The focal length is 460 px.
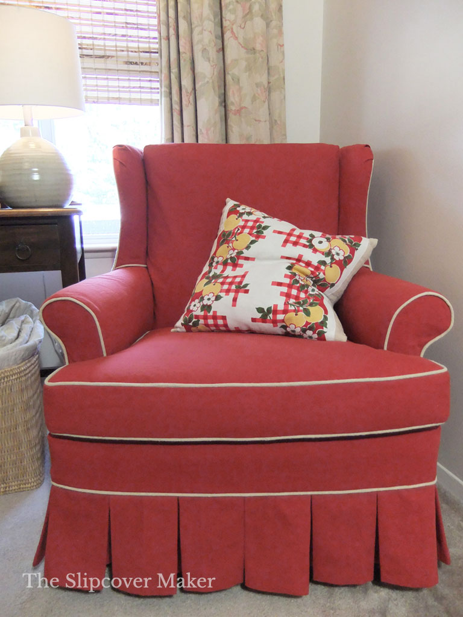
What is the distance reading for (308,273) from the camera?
1.19 metres

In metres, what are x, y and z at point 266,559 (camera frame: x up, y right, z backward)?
(-0.51, 0.07, -0.94)

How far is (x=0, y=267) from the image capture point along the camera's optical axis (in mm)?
1379

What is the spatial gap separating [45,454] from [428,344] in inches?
48.2

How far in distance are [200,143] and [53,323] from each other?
2.81 ft

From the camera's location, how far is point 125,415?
0.87 m

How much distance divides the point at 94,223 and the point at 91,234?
2.2 inches

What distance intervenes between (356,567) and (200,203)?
1.09 meters

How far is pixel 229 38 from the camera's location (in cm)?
183

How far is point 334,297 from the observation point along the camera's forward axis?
1253 millimetres

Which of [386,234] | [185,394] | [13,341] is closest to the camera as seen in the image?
[185,394]

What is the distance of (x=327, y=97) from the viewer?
2018 millimetres

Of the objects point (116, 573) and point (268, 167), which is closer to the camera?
point (116, 573)

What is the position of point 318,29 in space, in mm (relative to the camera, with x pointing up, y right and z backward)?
(1224, 383, -2021)

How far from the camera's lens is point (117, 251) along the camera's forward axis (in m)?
1.49

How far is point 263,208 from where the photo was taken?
58.9 inches

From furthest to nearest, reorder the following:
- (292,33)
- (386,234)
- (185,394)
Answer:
(292,33) → (386,234) → (185,394)

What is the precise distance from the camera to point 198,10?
1791 mm

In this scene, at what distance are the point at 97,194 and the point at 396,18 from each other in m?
1.39

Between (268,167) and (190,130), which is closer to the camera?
(268,167)

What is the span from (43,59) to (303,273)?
102cm

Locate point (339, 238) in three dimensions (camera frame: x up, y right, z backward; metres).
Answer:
(0.19, 0.30, -1.26)

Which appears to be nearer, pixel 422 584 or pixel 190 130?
pixel 422 584
